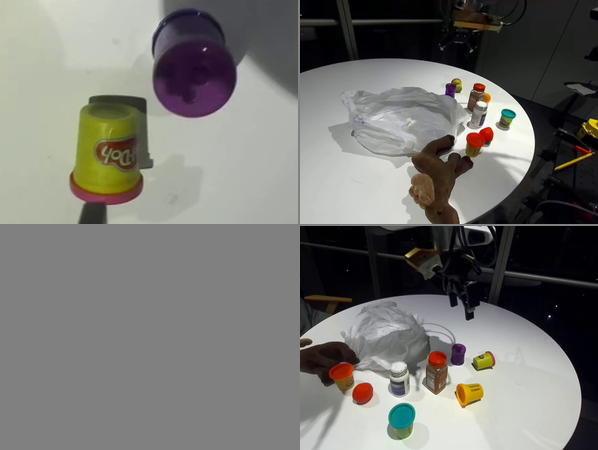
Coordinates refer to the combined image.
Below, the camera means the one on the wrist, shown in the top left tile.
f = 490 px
camera proximity the lime tub at (107,153) vs the purple tub at (193,67) - the purple tub
Distance (the lime tub at (107,153), the purple tub at (193,67)) - 7.7 cm
object width the purple tub at (193,67) - 4.3 cm
